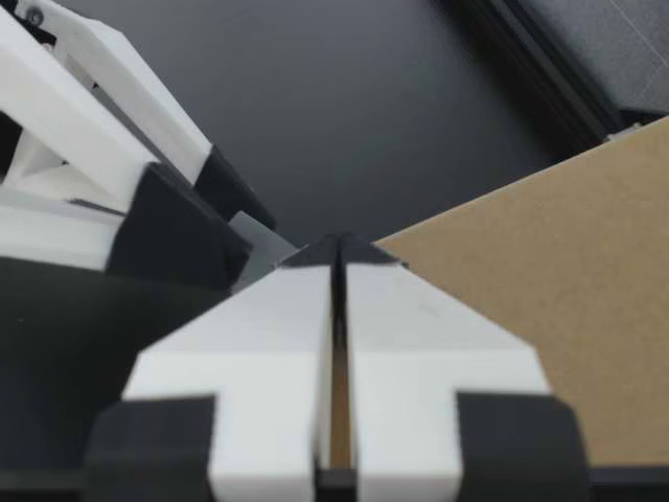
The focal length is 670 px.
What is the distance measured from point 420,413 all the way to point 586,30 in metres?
0.242

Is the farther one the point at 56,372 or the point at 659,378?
the point at 56,372

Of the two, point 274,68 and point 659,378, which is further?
point 274,68

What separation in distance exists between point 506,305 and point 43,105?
0.106m

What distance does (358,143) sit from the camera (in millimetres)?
329

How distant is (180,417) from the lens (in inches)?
2.37

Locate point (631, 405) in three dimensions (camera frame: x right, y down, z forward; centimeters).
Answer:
(6.6, 3.2, 14.6)

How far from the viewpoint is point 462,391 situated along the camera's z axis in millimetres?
62

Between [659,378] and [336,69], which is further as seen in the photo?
[336,69]

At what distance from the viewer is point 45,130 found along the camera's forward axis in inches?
4.64

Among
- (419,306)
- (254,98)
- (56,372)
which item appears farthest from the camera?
(254,98)

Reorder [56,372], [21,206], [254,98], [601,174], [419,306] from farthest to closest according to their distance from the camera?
[254,98] > [56,372] > [601,174] > [21,206] > [419,306]

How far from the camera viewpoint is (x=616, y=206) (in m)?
0.155

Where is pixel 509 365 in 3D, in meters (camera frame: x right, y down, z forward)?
(0.018, 0.010, 0.066)

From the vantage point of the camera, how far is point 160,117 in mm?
194

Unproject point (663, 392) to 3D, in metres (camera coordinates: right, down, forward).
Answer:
(0.072, 0.029, 0.145)

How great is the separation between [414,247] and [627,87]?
13.9cm

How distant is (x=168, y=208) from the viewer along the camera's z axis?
0.424 ft

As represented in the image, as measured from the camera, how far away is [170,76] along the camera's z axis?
346 millimetres

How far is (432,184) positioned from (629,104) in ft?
0.322

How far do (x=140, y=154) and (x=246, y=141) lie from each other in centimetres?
20.9

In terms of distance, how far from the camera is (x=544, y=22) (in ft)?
0.895
